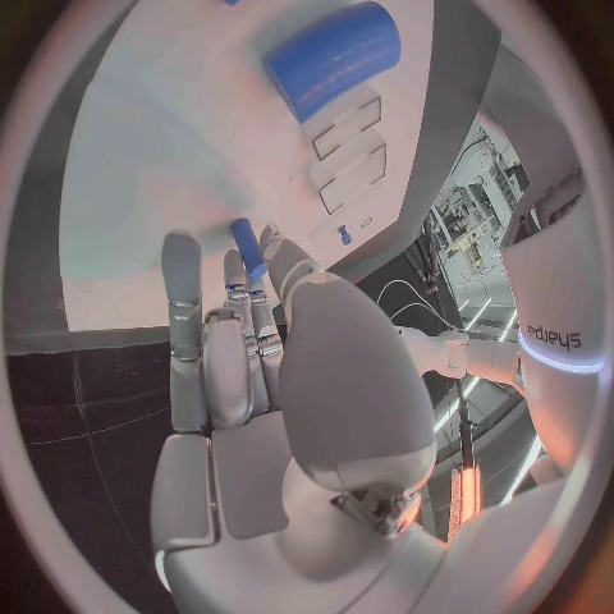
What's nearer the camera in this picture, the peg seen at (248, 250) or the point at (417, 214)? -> the peg seen at (248, 250)
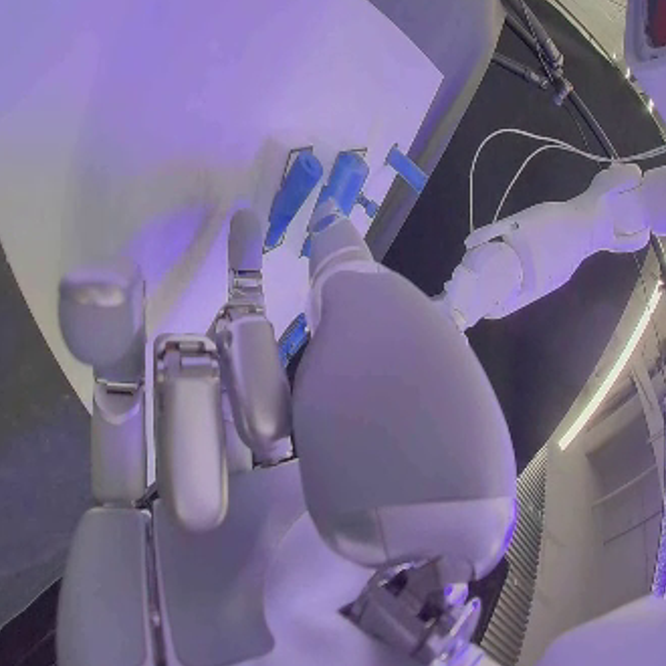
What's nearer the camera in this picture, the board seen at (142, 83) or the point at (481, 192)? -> the board seen at (142, 83)
